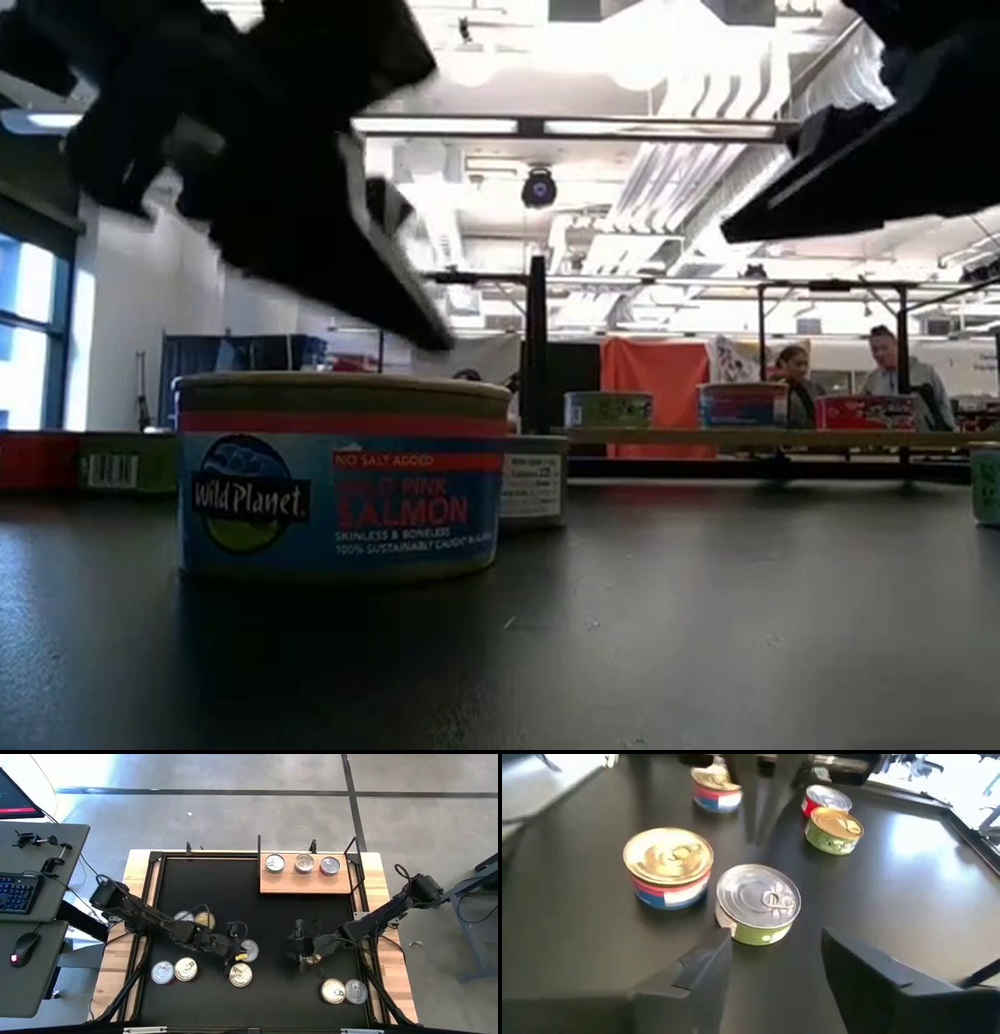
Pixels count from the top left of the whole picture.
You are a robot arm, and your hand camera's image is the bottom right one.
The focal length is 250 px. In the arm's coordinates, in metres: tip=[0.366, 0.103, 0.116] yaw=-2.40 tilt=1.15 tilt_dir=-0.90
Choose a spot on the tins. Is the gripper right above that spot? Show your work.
Tins: pixel (758, 904)
Where the gripper would land: (740, 1032)
Offset right in the image ≈ 0.005 m
Offset up in the image ≈ 0.094 m
Image right, in the arm's axes = (cos(yaw), sin(yaw)) = (cos(-2.40), sin(-2.40)) = (-0.737, -0.675)
Image up, in the arm's axes = (-sin(yaw), cos(yaw)) = (0.675, -0.737)
Move = offset right × image right + offset up × image up = 0.005 × (-0.737, -0.675) + 0.094 × (0.675, -0.737) = (0.060, -0.073) m
Target = tip + move = (0.366, 0.103) + (0.060, -0.073) = (0.426, 0.030) m
Length of the move = √(0.060² + (-0.073)²) = 0.094 m
Lined up (within 0.02 m)? 0.094 ≥ 0.02, so no
